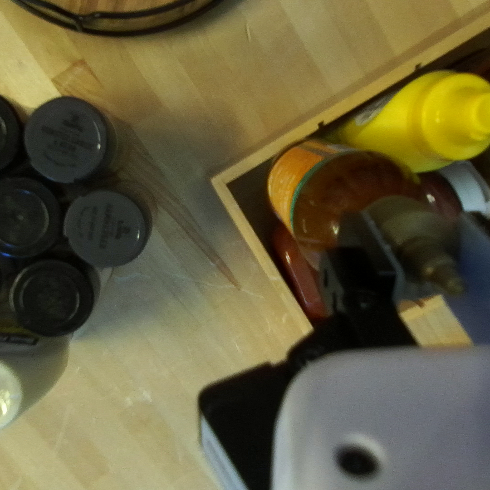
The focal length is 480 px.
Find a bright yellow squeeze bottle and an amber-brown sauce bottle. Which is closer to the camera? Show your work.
Bright yellow squeeze bottle: at (424, 119), depth ~ 22.8 cm
Amber-brown sauce bottle: at (352, 187), depth ~ 18.5 cm
Compare the depths: 18.5 < 22.8
Closer: amber-brown sauce bottle
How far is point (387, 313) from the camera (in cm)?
11.8
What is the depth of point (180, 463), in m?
0.391
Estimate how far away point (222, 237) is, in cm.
36.8
